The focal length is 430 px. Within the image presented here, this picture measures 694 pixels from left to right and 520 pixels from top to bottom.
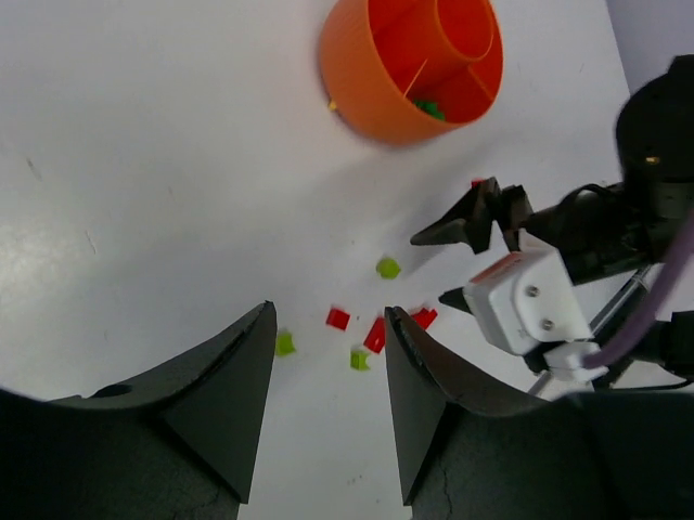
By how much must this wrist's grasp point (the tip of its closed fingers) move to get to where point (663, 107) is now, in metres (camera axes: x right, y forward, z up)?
(0.153, 0.045, 0.090)

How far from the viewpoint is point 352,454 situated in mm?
395

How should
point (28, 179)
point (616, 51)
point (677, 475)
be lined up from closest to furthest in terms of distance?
point (677, 475) < point (28, 179) < point (616, 51)

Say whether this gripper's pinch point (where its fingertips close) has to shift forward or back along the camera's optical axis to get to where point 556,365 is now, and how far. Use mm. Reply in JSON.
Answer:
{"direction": "forward", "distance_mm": 57}

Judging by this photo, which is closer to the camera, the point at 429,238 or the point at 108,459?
the point at 108,459

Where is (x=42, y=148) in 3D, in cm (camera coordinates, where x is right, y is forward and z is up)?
(-19.7, 27.3, 7.4)

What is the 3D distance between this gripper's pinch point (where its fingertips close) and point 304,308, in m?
0.225

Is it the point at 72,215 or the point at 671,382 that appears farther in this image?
the point at 671,382

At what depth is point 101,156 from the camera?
29.1 centimetres

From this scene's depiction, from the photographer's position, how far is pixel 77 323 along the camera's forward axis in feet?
0.923

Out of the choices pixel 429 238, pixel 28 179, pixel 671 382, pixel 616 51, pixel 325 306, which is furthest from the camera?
pixel 671 382

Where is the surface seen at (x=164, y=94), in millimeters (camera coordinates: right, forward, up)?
(-135, 313, 125)

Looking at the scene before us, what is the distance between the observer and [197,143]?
1.067 feet

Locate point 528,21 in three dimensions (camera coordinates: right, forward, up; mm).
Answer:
(240, 550, 317)

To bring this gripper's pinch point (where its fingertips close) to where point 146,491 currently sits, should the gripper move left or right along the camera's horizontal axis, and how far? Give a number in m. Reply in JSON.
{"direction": "left", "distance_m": 0.023}

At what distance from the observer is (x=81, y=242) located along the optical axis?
0.284 metres

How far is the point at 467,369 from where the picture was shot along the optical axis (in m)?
0.090

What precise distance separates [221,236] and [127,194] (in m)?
0.073

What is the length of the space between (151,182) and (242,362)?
0.248 m

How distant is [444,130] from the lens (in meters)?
0.352

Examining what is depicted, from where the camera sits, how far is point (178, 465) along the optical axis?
0.067m

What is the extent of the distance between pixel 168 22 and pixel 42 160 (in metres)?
0.138

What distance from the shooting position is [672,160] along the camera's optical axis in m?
0.190

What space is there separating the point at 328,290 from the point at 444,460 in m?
0.321

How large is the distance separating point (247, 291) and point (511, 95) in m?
0.412

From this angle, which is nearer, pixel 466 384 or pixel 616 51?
pixel 466 384

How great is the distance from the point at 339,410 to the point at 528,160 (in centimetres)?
39.1
